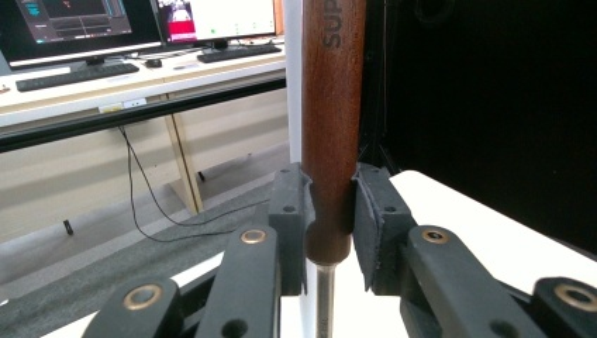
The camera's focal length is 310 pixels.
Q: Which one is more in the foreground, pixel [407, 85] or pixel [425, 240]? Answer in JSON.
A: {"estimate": "pixel [425, 240]"}
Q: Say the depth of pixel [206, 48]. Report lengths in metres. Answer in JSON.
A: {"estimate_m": 1.77}
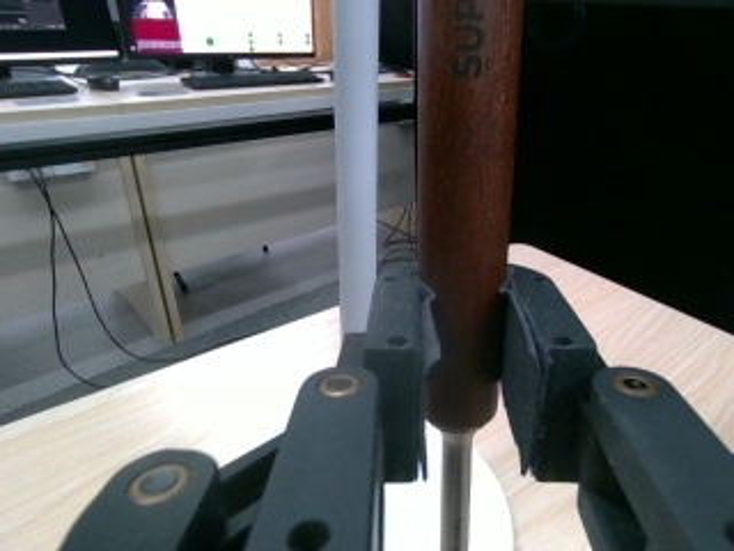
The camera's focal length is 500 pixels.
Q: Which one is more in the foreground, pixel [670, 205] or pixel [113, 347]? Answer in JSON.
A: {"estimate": "pixel [670, 205]"}
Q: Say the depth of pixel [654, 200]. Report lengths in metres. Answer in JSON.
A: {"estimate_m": 1.29}
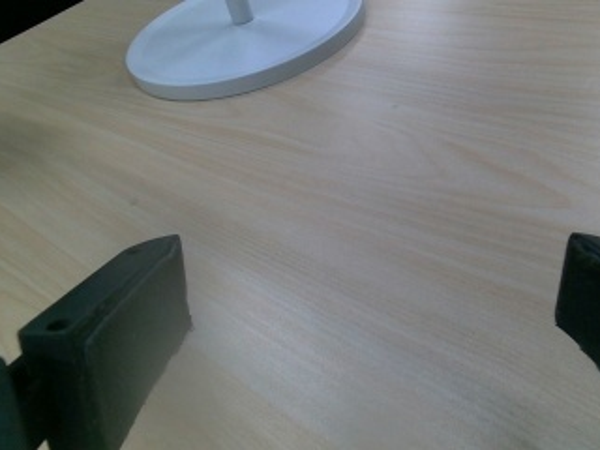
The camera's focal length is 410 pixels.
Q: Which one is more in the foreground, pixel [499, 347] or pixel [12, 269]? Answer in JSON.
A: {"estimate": "pixel [499, 347]"}
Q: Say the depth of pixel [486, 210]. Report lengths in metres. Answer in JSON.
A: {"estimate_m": 0.17}
